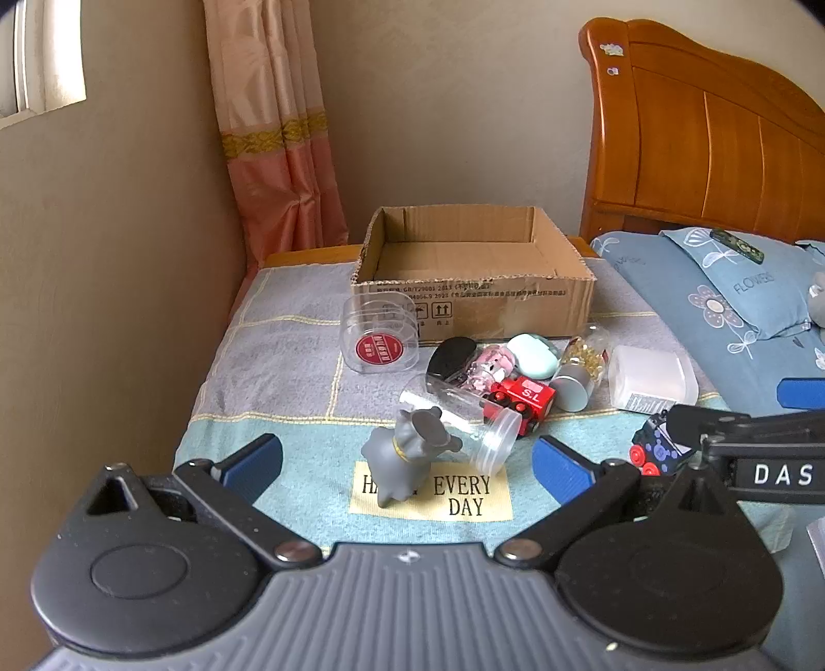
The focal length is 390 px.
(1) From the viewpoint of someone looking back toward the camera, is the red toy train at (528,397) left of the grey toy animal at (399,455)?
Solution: yes
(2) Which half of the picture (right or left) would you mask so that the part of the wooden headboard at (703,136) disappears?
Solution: right
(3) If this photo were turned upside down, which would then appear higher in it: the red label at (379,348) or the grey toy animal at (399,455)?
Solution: the grey toy animal
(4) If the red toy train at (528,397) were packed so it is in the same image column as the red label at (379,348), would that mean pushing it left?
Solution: yes
